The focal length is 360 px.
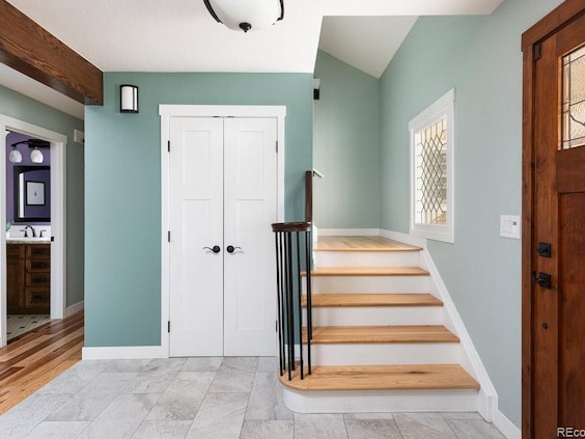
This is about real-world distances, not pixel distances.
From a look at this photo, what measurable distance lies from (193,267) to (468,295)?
2.12 metres

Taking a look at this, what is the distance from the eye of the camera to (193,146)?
306cm

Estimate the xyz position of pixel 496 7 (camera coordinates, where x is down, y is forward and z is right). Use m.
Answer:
(-1.20, 2.07, 1.16)

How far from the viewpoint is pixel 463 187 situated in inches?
98.0

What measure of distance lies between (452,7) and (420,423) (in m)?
2.39

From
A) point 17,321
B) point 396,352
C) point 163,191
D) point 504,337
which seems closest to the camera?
point 504,337

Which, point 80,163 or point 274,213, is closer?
point 274,213

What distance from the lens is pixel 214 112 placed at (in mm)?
3047

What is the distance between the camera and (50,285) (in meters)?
4.37

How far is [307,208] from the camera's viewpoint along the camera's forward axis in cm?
282

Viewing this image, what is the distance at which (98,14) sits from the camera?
2.18m

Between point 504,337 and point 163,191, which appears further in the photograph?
point 163,191

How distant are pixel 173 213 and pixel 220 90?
1103 millimetres

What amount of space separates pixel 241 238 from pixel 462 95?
1980 mm

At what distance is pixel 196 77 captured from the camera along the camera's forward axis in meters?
3.06

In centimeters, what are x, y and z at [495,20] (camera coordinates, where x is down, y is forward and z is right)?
(-115, 210, 117)

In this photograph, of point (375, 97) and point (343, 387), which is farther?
point (375, 97)

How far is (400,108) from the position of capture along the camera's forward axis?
3918mm

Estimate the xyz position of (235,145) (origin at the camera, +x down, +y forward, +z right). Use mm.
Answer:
(-620, 3059, -476)

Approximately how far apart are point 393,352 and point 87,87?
9.83 ft

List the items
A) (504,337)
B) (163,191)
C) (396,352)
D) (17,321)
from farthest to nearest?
(17,321) > (163,191) > (396,352) > (504,337)

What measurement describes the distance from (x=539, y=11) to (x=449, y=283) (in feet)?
5.72

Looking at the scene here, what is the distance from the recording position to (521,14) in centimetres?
186
